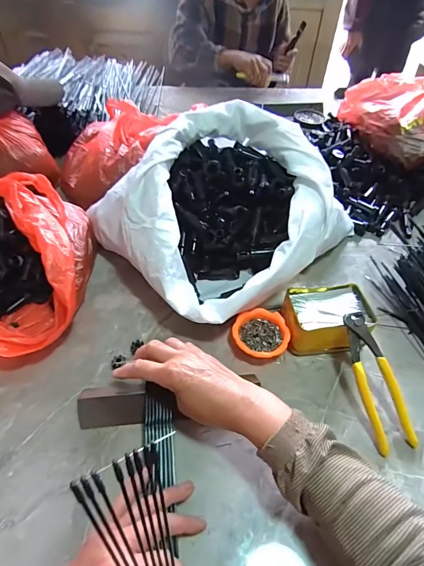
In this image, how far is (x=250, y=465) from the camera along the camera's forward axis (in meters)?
0.406

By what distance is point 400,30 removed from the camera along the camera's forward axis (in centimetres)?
201.6

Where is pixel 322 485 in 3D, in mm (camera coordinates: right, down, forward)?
(95, 175, 310)

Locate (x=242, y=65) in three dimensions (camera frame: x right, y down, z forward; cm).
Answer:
(9.8, -68.9, 113.6)

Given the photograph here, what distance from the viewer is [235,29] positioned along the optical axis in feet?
4.391

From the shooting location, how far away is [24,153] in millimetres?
686

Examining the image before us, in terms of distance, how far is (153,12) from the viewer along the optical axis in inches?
75.53

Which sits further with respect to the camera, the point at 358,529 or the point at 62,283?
the point at 62,283

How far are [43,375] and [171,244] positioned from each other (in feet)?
0.784

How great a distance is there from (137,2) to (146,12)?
2.36 inches

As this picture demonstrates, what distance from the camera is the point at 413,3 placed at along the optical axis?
192.3 centimetres

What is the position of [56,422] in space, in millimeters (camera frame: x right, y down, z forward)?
(-186, 166, 428)

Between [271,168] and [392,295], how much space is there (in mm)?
285

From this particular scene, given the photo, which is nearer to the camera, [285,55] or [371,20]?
[285,55]

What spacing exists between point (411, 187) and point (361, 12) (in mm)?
1785

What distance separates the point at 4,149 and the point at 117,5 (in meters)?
1.732

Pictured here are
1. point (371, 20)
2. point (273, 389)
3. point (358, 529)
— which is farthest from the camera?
point (371, 20)

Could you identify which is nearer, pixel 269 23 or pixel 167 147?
pixel 167 147

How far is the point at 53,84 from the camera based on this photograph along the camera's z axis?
777 millimetres

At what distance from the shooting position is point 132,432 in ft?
1.375

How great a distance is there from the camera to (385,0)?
1.925m

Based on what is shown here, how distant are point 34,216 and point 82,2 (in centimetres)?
193.4

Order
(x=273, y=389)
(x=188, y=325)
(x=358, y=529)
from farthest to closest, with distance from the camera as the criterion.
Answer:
(x=188, y=325)
(x=273, y=389)
(x=358, y=529)
